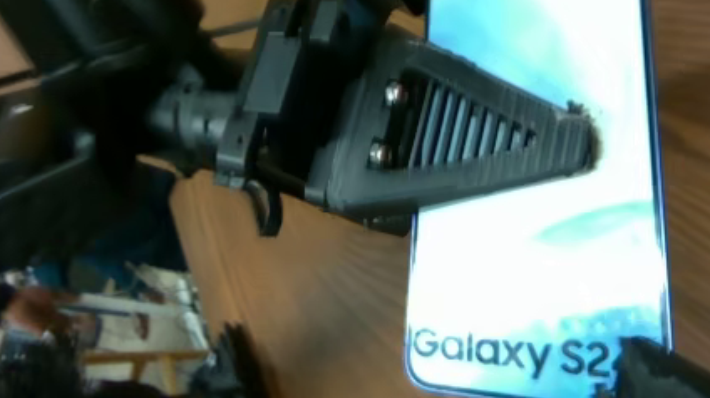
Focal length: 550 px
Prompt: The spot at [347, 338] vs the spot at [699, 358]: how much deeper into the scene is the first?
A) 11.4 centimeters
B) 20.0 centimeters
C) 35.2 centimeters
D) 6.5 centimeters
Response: B

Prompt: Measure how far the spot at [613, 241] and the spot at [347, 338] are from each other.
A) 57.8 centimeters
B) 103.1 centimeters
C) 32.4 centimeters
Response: C

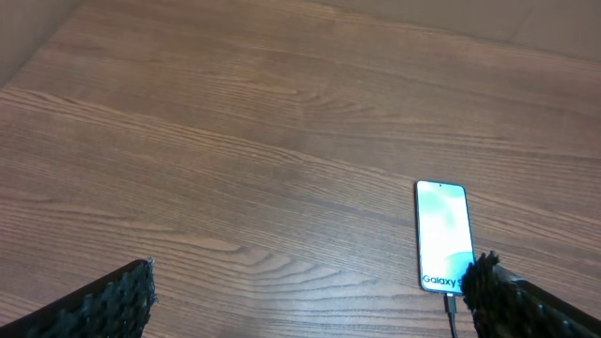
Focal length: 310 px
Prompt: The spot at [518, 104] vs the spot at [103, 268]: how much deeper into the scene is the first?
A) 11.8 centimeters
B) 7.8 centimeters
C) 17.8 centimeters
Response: C

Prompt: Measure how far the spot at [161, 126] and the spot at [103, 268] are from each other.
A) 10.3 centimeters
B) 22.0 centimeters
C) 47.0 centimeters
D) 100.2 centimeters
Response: B

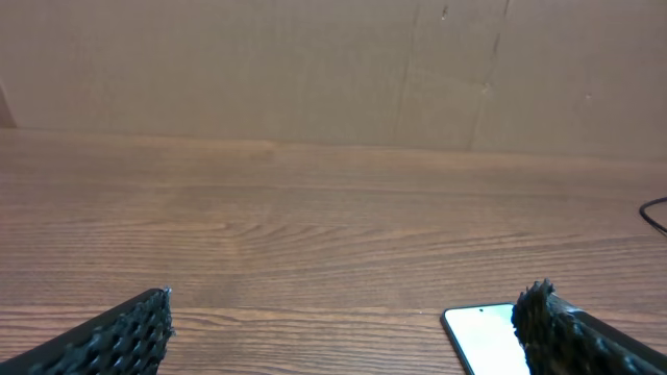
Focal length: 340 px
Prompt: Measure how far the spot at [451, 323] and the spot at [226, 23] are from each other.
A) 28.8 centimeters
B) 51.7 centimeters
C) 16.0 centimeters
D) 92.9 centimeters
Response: B

